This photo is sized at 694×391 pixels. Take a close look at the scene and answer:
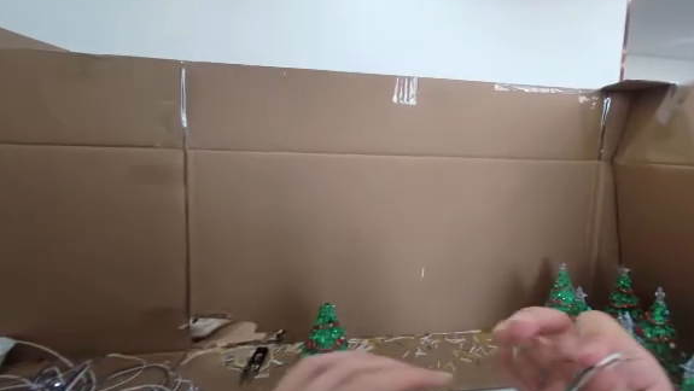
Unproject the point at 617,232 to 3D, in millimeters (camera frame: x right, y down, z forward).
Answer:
(546, 106, 679)

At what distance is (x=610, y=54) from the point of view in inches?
69.03

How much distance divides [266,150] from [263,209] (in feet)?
0.431

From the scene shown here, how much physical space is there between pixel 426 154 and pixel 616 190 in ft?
1.298

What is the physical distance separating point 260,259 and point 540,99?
0.620 m

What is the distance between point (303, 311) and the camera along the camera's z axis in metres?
0.751

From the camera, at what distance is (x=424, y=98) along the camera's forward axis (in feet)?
2.078

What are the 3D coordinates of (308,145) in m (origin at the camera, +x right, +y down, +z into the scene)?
(-0.059, -0.112, 0.675)

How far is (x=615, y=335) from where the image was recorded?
149mm

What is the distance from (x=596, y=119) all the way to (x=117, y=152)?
0.812 meters

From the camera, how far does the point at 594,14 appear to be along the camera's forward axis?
156.2 cm

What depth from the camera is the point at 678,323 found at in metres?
0.683

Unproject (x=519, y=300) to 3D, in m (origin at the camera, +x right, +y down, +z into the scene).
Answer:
(0.341, 0.279, 0.723)

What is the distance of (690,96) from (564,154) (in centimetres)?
23.6

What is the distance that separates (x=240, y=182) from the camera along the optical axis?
2.283 feet

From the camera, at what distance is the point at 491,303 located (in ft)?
2.394

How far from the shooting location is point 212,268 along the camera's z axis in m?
0.743

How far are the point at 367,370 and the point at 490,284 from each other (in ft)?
1.990
